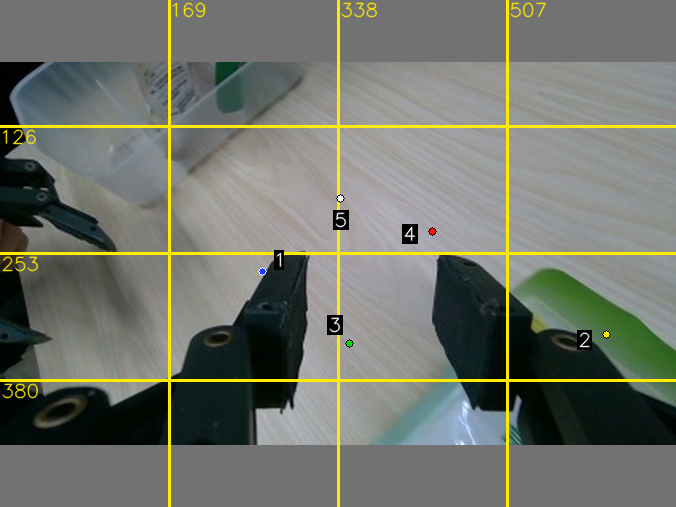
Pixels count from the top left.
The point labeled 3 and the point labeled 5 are 11.2cm apart.
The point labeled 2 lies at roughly 17.1cm from the camera.
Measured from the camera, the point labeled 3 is 20.8cm away.
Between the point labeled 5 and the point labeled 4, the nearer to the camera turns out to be the point labeled 4.
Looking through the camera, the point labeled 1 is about 25.4cm away.
